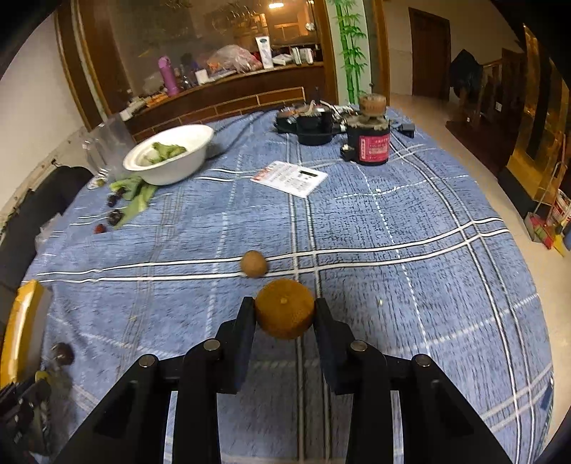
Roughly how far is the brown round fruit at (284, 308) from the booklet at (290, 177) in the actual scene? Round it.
19 cm.
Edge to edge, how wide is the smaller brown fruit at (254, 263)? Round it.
2 cm.
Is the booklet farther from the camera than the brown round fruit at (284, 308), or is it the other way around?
The booklet.
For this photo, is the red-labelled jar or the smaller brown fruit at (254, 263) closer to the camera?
The smaller brown fruit.
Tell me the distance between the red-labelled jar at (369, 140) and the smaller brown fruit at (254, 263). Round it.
20 cm.
